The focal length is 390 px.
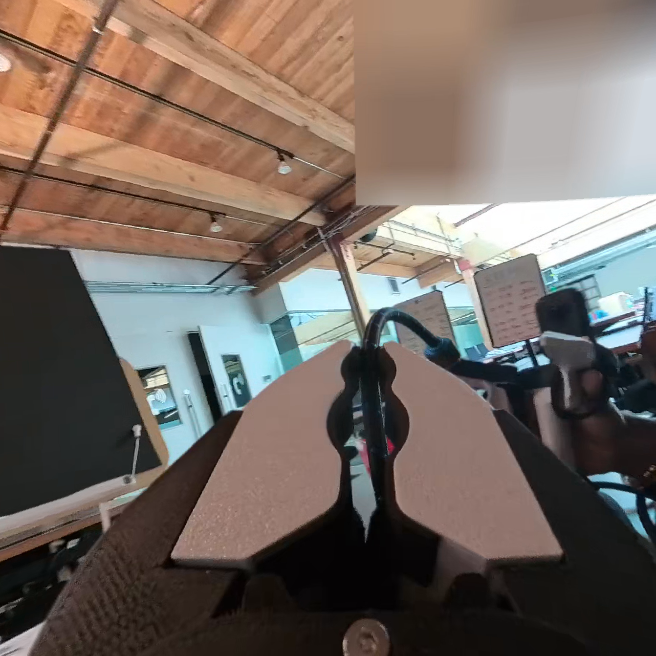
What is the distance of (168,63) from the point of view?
312.7cm

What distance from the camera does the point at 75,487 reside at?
550 mm

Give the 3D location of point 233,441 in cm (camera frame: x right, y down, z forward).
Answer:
(-2.0, 2.5, 8.6)

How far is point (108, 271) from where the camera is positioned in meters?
5.090

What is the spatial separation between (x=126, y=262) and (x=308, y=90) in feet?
10.053

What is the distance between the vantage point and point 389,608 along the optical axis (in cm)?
9.4

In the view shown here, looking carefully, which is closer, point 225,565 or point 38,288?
point 225,565

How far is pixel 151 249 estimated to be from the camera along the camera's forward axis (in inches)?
198.82

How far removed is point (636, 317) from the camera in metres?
2.960

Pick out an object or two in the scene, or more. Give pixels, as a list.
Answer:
- black HDMI cable [376, 418]

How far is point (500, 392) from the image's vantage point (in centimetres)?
31.5

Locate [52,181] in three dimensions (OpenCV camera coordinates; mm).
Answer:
(-2356, -1227, 3922)

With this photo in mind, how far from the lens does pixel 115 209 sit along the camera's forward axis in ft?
14.956

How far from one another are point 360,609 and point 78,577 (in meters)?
0.070

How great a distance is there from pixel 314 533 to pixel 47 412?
661mm

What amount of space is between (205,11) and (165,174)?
1.399m

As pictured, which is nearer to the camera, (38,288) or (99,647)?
(99,647)
